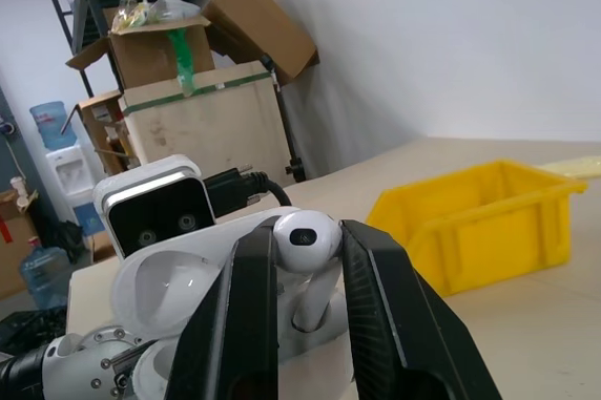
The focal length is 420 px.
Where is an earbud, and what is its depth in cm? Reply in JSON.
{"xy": [307, 236], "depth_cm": 9.5}
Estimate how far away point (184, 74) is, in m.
1.02
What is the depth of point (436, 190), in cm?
48.3
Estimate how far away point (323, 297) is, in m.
0.10
